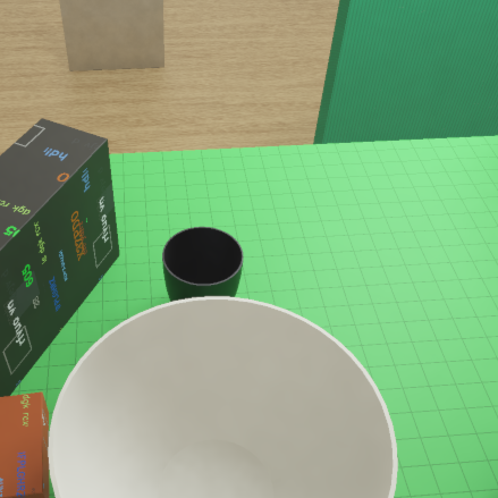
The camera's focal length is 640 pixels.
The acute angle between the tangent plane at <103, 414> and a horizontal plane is 58 deg.
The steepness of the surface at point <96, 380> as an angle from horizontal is 78 deg.
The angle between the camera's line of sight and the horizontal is 46 deg.
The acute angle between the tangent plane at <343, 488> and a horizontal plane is 51 deg.
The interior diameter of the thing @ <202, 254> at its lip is 3.1 inches.
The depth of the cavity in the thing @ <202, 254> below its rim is 3.2 inches.
